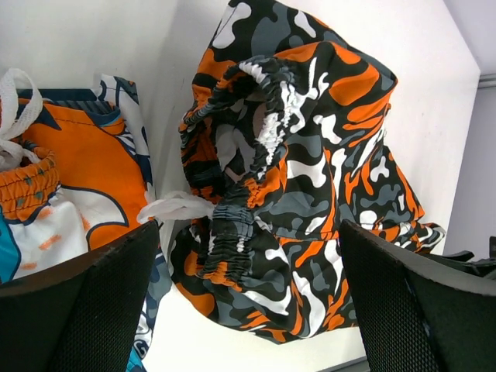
the white drawstring at column 12, row 153 lateral displacement: Left: 5 in.
